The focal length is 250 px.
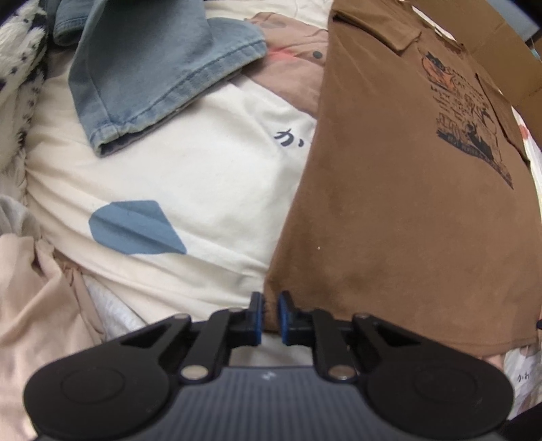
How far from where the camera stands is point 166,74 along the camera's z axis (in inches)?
7.35

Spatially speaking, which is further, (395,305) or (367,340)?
(395,305)

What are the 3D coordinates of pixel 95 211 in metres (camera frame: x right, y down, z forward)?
(-0.144, -0.023, 0.177)

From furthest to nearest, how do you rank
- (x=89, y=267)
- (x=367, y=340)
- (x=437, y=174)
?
(x=437, y=174) > (x=89, y=267) > (x=367, y=340)

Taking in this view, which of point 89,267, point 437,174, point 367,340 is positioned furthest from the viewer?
point 437,174

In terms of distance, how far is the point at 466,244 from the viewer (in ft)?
0.695

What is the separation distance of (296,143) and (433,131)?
0.180 m

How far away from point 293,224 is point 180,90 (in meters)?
0.157

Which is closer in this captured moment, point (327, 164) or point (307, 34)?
point (327, 164)

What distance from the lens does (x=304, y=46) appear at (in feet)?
0.805

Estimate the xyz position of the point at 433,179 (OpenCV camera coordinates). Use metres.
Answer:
(0.181, -0.063, 0.221)

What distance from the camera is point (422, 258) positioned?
201mm

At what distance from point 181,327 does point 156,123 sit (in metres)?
0.193

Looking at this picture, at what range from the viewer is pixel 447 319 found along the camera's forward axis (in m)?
0.191

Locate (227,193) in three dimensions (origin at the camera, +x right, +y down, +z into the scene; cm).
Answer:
(-2.9, -3.5, 19.0)

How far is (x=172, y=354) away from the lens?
0.065 meters

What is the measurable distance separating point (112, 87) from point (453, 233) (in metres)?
0.388

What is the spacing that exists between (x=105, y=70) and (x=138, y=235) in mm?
191

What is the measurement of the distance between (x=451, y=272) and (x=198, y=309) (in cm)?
24.1

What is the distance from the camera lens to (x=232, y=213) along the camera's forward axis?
0.615 ft

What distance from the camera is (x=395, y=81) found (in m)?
0.236

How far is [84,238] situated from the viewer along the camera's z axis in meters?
0.179
